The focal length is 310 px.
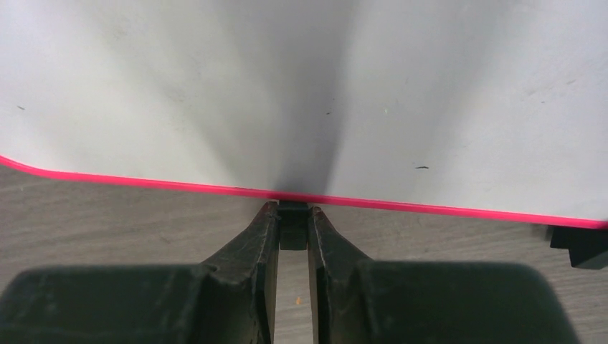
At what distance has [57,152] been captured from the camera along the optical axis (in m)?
0.14

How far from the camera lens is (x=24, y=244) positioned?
0.17 meters

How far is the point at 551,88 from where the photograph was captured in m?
0.12

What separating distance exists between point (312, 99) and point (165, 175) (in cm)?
7.6

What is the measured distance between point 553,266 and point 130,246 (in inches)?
9.14

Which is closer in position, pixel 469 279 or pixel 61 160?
pixel 469 279

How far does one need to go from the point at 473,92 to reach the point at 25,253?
244mm

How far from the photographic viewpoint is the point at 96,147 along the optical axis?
0.443ft

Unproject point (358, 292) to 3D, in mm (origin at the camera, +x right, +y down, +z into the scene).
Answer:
(7, 14, 38)

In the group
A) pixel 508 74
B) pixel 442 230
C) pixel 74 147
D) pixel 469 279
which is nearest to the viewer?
pixel 469 279

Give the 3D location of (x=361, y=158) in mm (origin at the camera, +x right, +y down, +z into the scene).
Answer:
(27, -8, 137)

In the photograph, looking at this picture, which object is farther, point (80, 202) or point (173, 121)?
point (80, 202)

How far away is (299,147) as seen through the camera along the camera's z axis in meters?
0.13

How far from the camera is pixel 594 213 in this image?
5.56 inches

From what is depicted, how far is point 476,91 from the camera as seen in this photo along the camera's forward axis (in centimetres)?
11.9

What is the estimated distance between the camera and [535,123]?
124mm

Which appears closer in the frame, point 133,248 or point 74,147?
point 74,147

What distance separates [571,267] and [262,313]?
0.597ft

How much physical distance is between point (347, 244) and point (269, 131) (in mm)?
59

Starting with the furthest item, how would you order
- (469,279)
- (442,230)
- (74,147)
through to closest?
1. (442,230)
2. (74,147)
3. (469,279)

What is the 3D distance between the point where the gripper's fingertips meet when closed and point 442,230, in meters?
0.08

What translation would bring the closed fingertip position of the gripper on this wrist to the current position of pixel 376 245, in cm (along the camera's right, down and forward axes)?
(4.4, 1.9, 1.8)

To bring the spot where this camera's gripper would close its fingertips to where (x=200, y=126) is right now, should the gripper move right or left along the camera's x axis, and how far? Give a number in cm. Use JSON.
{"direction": "left", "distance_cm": 3.9}

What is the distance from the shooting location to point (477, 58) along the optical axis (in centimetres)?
11.2

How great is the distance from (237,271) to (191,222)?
104 mm

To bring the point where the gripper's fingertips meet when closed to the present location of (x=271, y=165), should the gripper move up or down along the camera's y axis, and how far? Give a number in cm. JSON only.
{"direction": "up", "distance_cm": 2.3}

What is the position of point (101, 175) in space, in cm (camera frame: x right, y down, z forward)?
(-9.4, 0.0, 14.6)
